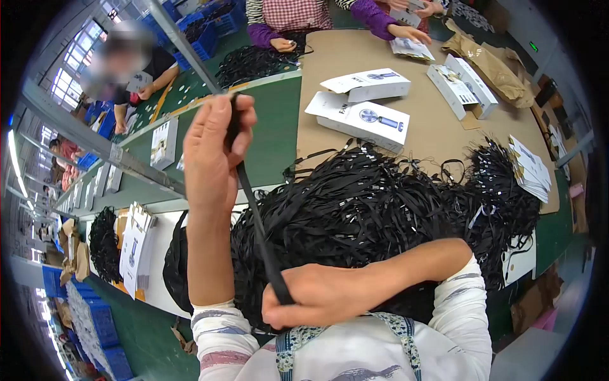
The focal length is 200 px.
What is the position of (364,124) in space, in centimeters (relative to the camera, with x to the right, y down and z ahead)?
(14.4, -17.1, 42.2)

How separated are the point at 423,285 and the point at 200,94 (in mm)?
1055

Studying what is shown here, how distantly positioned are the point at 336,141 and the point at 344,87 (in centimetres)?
13.9

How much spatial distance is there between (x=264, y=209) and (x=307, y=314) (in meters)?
0.30

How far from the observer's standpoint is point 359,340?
21.6cm

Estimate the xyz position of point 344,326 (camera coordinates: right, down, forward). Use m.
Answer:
(0.065, 0.205, 0.254)

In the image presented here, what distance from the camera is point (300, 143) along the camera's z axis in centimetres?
49.5

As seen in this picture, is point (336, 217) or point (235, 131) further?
point (336, 217)

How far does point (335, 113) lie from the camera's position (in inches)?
17.45

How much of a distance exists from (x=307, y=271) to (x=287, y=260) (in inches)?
5.77

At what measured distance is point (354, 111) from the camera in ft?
1.44

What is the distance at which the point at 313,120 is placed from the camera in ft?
1.64

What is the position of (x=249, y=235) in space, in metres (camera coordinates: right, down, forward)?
(-0.117, 0.083, 0.404)

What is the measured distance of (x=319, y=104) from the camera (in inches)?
18.05

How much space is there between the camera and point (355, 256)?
33.1cm

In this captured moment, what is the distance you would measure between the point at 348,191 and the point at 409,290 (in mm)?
245

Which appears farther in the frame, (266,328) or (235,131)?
(266,328)

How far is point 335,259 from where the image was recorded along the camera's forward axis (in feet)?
1.07

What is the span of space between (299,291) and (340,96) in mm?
477

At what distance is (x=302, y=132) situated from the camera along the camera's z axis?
50.3 centimetres
